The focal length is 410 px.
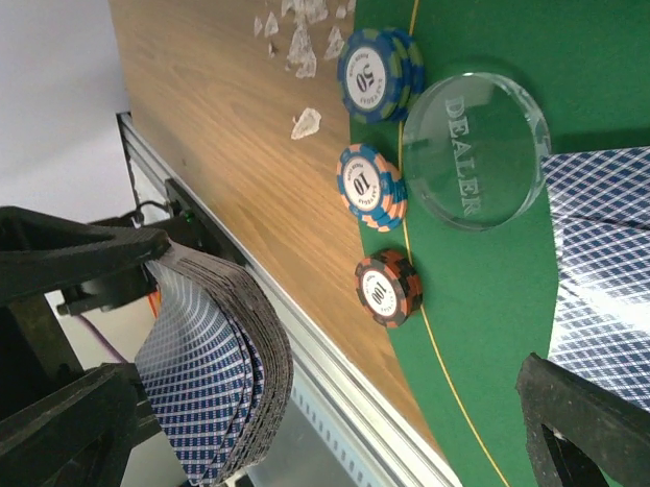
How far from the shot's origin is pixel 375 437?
30.5cm

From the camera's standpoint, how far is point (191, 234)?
45.1 cm

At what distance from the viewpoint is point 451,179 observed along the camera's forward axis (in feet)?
0.540

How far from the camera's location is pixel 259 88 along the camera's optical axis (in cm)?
28.1

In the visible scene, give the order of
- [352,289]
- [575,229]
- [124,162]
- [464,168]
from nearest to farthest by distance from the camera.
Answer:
[575,229], [464,168], [352,289], [124,162]

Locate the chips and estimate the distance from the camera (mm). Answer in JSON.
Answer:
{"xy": [368, 184], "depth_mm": 202}

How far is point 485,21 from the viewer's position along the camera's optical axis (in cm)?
14.1

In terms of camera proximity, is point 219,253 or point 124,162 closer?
point 219,253

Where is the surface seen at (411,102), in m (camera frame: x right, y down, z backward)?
(0.037, -0.060, -0.174)

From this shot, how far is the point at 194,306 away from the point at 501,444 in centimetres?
16.8

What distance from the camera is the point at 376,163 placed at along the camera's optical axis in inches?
7.61

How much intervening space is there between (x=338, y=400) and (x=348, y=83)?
0.250m

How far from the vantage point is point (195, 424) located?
0.117m

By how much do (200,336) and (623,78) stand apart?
14.4 centimetres

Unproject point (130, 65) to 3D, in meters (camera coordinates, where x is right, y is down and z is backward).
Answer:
(-0.246, -0.226, -0.514)

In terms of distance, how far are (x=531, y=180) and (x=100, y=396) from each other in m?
0.140

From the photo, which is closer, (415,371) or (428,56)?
(428,56)

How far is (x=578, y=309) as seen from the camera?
0.143m
